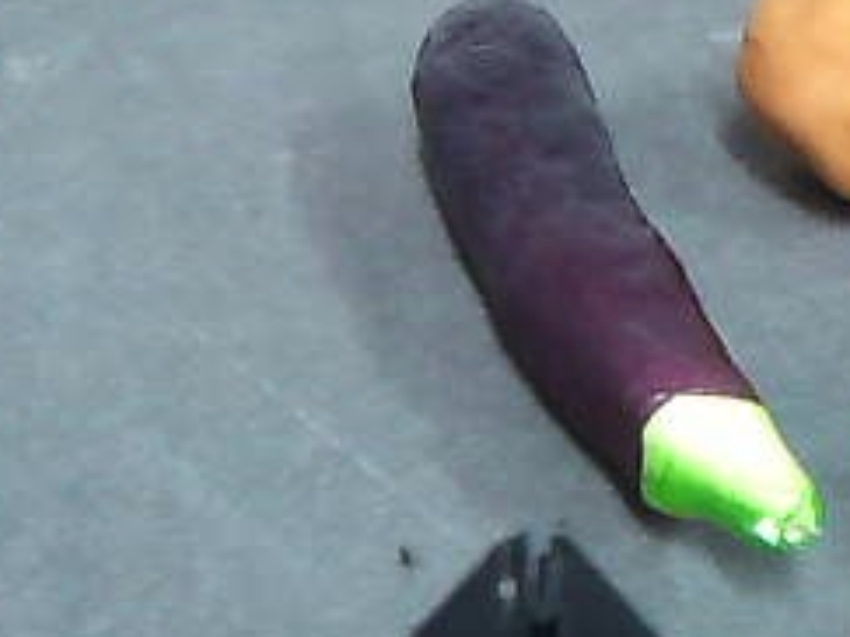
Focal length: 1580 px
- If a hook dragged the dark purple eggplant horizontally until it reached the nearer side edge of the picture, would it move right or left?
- right
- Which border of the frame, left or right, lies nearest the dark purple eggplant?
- right
